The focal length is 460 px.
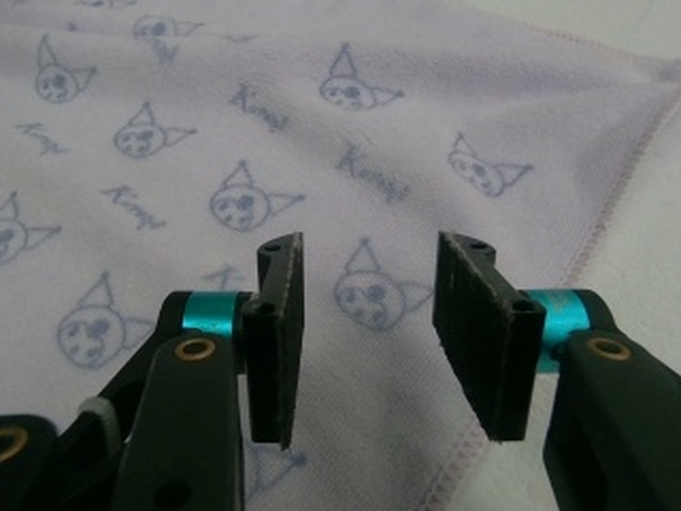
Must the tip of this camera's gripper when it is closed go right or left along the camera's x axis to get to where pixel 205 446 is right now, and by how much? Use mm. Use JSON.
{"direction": "left", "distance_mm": 19}

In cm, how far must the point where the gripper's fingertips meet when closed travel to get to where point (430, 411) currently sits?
3.8

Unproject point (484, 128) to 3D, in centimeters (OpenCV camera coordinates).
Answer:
(5.3, -4.7, 17.2)

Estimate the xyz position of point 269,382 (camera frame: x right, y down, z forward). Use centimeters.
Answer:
(-1.1, 2.0, 7.3)

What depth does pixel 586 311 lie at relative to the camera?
7.8 centimetres

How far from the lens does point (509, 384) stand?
0.073 meters

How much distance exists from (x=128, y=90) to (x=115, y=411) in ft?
0.537

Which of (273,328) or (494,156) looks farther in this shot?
(494,156)

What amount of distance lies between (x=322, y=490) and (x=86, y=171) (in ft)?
0.444

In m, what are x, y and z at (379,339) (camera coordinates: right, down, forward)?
(0.011, 0.023, 0.128)

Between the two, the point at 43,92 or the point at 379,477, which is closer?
the point at 379,477

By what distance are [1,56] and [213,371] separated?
0.738ft

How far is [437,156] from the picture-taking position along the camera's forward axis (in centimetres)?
16.5

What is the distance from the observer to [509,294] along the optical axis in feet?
0.248

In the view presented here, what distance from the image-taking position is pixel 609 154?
0.164 meters

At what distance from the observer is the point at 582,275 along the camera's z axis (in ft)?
0.453

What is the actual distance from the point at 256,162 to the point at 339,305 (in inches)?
2.52

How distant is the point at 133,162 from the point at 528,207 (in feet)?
0.455

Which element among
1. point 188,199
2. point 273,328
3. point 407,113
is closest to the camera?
point 273,328

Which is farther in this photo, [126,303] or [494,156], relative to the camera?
[494,156]

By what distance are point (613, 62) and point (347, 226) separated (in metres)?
0.135

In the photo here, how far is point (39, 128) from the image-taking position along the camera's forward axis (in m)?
0.178

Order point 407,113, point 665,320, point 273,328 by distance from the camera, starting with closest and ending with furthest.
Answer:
point 273,328, point 665,320, point 407,113

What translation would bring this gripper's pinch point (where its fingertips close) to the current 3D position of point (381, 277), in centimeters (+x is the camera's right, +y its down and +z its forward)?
(0.8, 0.0, 2.6)

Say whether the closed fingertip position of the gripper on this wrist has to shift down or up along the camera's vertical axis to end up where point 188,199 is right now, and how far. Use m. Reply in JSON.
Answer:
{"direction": "up", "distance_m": 0.026}

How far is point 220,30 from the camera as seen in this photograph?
21.0 centimetres

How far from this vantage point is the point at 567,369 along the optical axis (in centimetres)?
6.9
